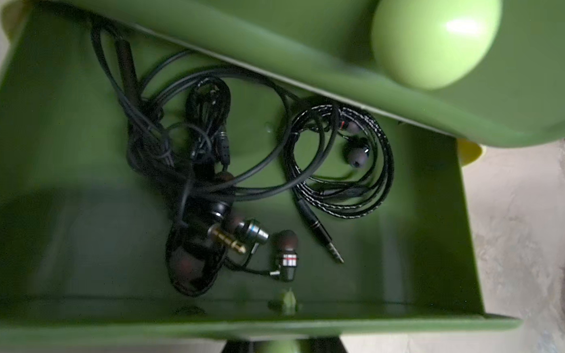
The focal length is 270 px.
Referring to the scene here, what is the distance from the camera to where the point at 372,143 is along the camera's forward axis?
6.58 inches

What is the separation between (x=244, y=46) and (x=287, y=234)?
0.09m

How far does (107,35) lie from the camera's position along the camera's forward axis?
12.2cm

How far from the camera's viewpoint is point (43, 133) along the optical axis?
9.7 cm

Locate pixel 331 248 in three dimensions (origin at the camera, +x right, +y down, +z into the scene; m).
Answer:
(0.027, 0.037, 0.146)

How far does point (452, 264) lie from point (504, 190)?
0.17 meters

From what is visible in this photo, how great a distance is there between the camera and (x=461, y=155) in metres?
0.15

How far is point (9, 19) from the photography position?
81 mm

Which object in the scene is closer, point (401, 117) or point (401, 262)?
point (401, 117)

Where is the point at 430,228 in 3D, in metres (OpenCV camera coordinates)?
(0.084, 0.028, 0.153)

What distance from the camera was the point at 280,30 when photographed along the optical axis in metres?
0.07

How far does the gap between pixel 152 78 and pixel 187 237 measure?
0.239 feet

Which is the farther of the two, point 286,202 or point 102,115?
point 286,202

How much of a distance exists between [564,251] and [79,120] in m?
0.40

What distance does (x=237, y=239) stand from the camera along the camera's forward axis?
0.406 ft

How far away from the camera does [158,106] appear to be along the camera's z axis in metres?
0.13

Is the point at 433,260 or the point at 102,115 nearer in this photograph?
the point at 102,115

